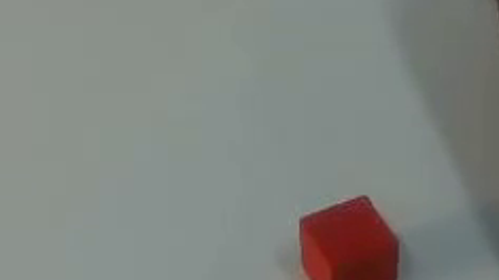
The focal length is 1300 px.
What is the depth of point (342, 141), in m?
0.576
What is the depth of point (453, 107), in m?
0.589
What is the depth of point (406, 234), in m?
0.538
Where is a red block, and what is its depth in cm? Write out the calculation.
Location: (347, 240)
Edge pixels: (304, 269), (396, 235)
Size in pixels = sqrt((396 - 304)^2 + (269 - 235)^2) = 98 px
Physical size ≈ 4.0 cm
Depth = focal length * physical size / size in pixels = 1300 * 4.0 / 98 = 53.1 cm
